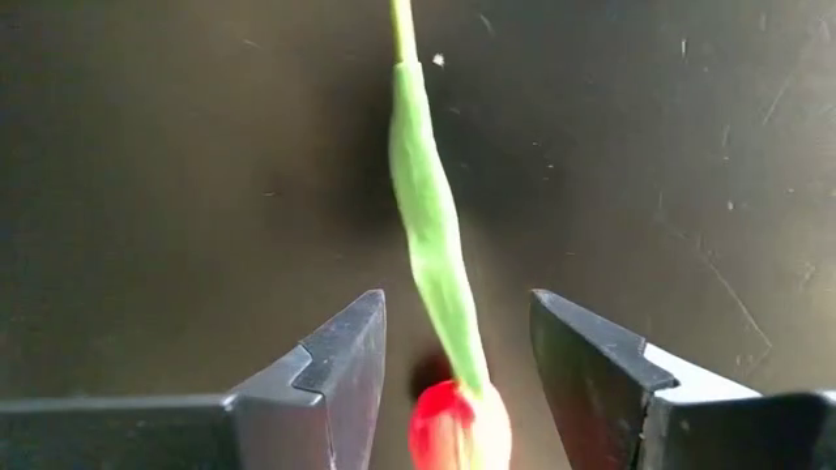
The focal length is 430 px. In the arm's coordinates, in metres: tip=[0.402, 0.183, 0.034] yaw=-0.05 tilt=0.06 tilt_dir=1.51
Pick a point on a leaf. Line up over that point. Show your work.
Leaf: pixel (438, 248)
Where the gripper would land: (461, 277)
Offset right in the image ≈ -0.006 m
Offset up in the image ≈ 0.010 m
Image right, in the arm's axes = (cos(yaw), sin(yaw)) = (cos(-0.05), sin(-0.05)) = (0.999, -0.050)
Image up, in the arm's axes = (-sin(yaw), cos(yaw)) = (0.050, 0.999)
Move = offset right × image right + offset up × image up = -0.006 × (0.999, -0.050) + 0.010 × (0.050, 0.999) = (-0.005, 0.010) m
New position = tip + move = (0.402, 0.183) + (-0.005, 0.010) = (0.397, 0.193) m
Length of the move = √((-0.005)² + 0.010²) = 0.011 m
Already lined up (within 0.02 m)? 0.011 < 0.02, so yes
